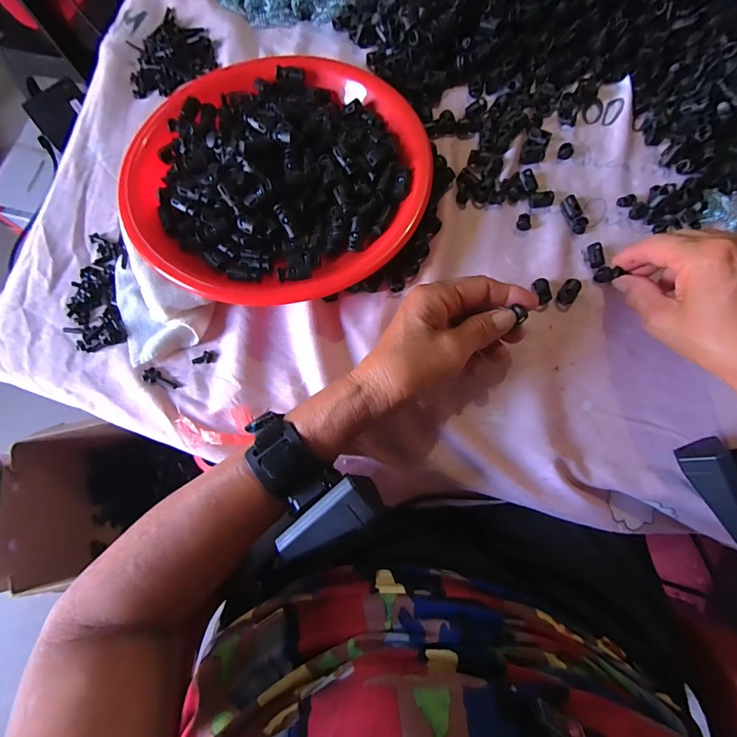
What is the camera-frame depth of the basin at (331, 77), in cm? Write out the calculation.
Opposite edges: (118, 180), (433, 180)
Actual span across the view ≈ 27.3 cm
Apparent span = 433 - 118 = 315 px
Focal length ≈ 390 px
Depth = focal length × actual span / apparent span = 390 × 27.3 / 315 = 33.8 cm
